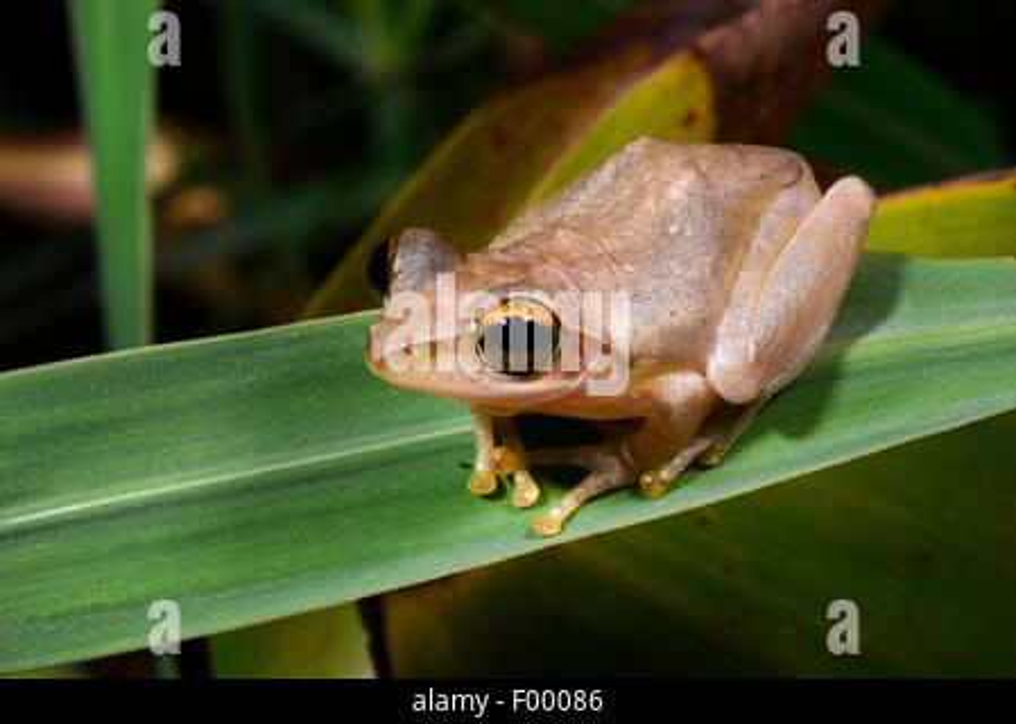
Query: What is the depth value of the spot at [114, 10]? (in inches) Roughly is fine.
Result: Close to 4 inches.
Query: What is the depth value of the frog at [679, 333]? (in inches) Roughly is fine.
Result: Close to 3 inches.
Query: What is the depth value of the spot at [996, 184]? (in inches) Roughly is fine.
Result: Close to 3 inches.
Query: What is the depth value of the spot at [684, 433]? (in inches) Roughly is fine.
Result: Close to 3 inches.
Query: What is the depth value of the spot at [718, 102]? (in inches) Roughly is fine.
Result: Close to 4 inches.
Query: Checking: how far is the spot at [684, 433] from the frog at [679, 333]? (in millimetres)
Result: ~6 millimetres
